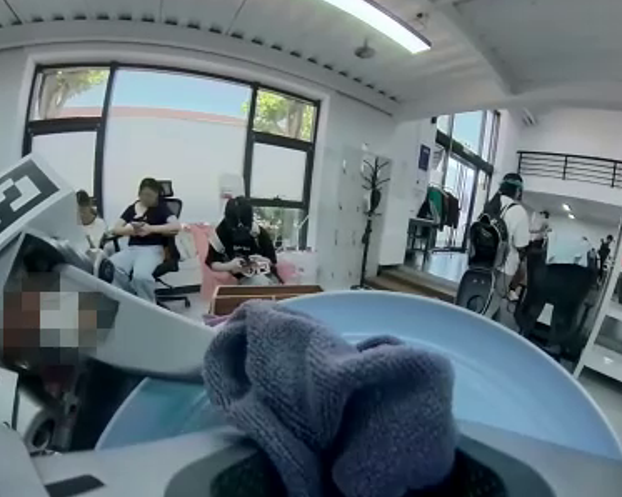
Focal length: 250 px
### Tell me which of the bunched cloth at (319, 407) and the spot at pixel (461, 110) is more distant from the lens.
The spot at pixel (461, 110), it's more distant.

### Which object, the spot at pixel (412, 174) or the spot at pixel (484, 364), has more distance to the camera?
The spot at pixel (412, 174) is the more distant one.

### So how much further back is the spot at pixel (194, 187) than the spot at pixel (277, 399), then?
About 2.85 m further away.

